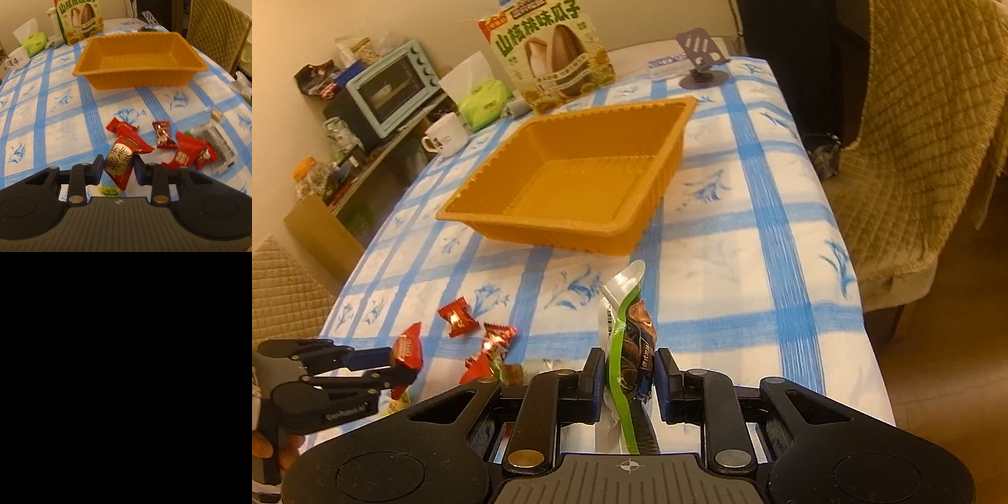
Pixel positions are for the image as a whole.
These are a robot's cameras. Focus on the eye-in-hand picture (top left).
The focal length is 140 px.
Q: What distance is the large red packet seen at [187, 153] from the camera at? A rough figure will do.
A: 0.19 m
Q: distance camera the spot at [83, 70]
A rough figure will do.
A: 0.28 m
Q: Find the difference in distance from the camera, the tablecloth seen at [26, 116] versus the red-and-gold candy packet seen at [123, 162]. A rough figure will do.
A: 0.15 m
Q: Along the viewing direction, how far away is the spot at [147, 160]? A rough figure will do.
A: 0.22 m
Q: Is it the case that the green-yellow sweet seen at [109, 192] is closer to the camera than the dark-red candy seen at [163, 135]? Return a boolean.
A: True
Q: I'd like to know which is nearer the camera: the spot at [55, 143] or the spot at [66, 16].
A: The spot at [55, 143]
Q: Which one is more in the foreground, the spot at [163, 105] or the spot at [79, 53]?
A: The spot at [163, 105]
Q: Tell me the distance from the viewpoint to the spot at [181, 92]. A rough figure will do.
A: 0.29 m
